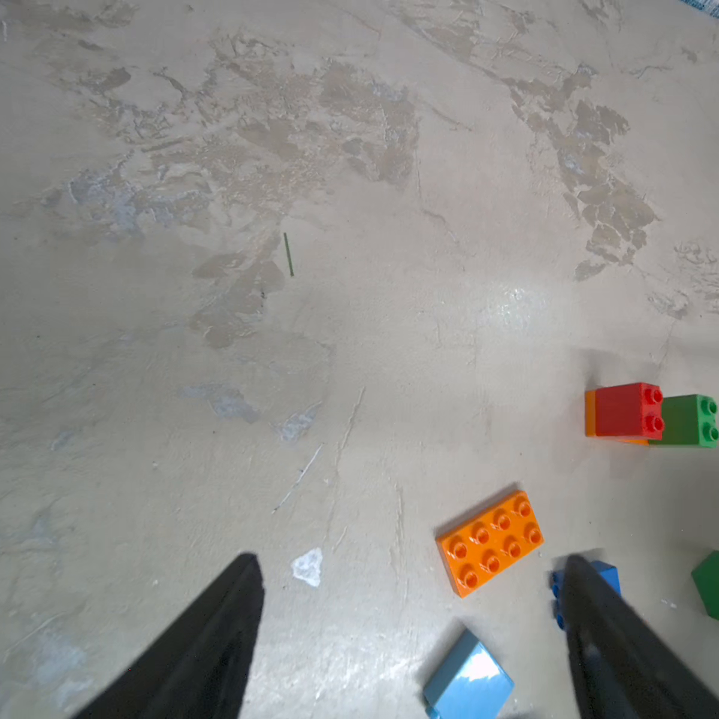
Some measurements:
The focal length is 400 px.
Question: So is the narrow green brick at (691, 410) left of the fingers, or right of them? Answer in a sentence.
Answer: To grasp the narrow green brick at (691, 410), the jaws have to slide right.

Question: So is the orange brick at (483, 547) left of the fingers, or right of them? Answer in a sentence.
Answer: To grasp the orange brick at (483, 547), the jaws have to slide right.

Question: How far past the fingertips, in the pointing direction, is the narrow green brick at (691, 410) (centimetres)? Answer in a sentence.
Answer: In the pointing direction, the distance still to close between the jaws and the narrow green brick at (691, 410) is 15.2 cm.

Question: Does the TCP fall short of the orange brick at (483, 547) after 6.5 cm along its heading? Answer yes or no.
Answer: Yes.

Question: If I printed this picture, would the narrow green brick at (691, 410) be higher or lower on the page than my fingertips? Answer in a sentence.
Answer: In the picture, the narrow green brick at (691, 410) appears higher than the fingertips.

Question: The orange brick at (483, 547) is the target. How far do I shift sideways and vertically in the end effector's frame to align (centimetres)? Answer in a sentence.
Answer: In the gripper frame, pointing the fingers straight at the orange brick at (483, 547) calls for a shift of 4.0 cm right and 11.5 cm down.

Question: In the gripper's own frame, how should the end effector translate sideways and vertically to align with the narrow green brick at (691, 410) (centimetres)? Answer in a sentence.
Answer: To center the narrow green brick at (691, 410) on the tool axis, the gripper moves 17.9 cm right and 6.3 cm down.

